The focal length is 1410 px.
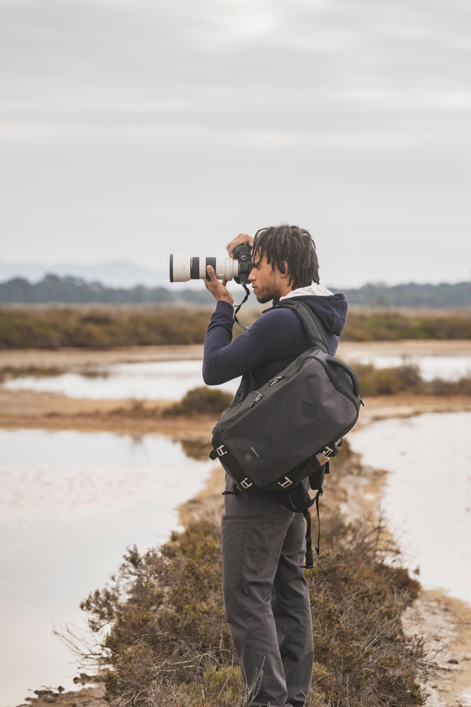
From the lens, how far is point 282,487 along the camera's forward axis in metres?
4.96

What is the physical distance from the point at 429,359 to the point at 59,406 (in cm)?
3234

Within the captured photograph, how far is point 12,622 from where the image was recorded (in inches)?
370

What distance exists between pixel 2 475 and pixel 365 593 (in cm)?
1030

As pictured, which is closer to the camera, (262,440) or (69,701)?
(262,440)

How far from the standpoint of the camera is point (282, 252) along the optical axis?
522cm

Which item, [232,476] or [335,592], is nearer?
[232,476]

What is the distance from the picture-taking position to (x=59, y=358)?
187 ft

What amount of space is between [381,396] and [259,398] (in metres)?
31.5

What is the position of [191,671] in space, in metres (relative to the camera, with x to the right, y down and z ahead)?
(-0.21, 1.50, 6.65)

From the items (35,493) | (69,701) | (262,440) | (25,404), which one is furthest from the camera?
(25,404)

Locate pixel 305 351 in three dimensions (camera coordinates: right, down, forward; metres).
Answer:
(0.25, -0.01, 5.02)

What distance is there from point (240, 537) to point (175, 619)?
2208 mm

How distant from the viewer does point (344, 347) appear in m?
71.5

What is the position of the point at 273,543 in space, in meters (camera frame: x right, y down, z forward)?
(0.14, 0.69, 5.16)

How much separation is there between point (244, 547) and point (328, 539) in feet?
19.2

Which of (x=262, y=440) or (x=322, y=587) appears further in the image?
(x=322, y=587)

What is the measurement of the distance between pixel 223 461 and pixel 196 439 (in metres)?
19.6

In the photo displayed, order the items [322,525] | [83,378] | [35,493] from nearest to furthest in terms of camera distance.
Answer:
[322,525] → [35,493] → [83,378]

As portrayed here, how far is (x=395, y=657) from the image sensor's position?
282 inches

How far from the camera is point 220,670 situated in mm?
6141

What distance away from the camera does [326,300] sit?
5.18 m

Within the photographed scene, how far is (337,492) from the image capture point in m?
16.6
